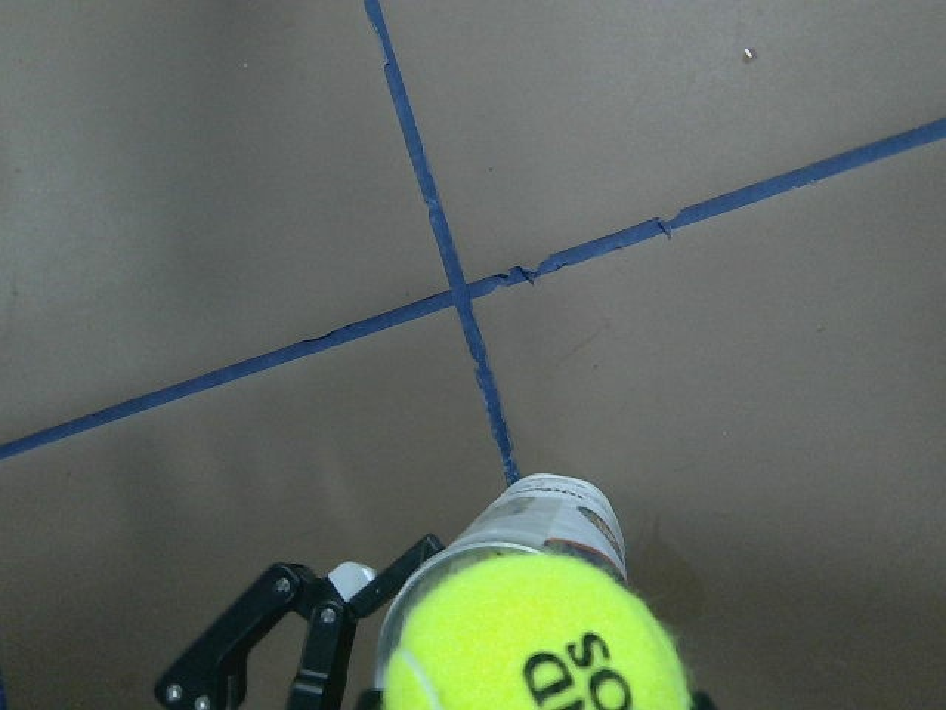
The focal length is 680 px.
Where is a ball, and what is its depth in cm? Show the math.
Location: (521, 632)
Opposite edges: (402, 631), (664, 631)
Span in the image = 664 - 402 = 262 px
Actual span: about 5.2 cm
Depth = focal length * actual span / span in the image = 680 * 5.2 / 262 = 13.5 cm
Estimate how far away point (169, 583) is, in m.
0.452
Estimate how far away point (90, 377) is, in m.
0.477
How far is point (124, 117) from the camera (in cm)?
48.5
